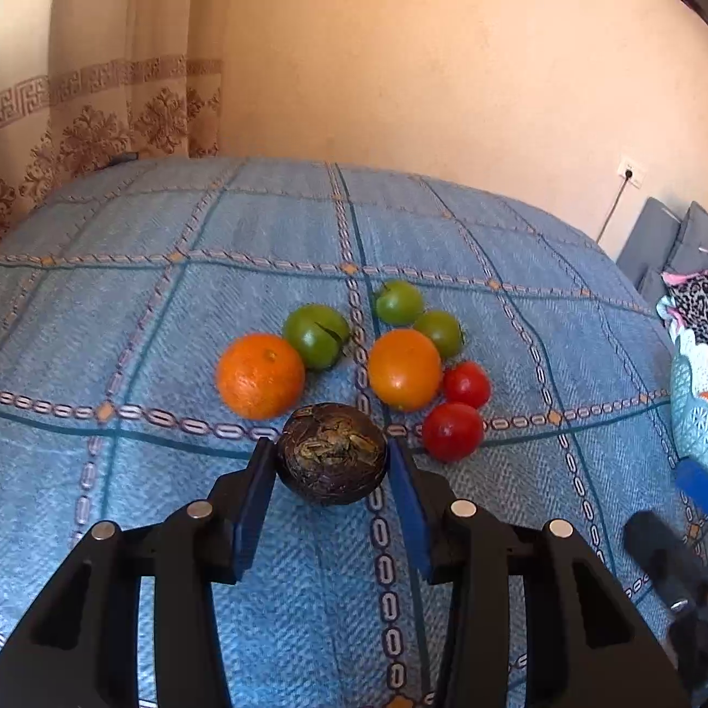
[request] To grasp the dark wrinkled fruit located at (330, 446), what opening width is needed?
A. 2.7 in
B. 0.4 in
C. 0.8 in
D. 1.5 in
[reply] D
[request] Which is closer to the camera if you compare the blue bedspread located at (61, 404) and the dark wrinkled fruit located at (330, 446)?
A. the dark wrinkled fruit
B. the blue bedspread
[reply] A
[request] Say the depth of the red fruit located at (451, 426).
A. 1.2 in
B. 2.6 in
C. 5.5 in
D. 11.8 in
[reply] C
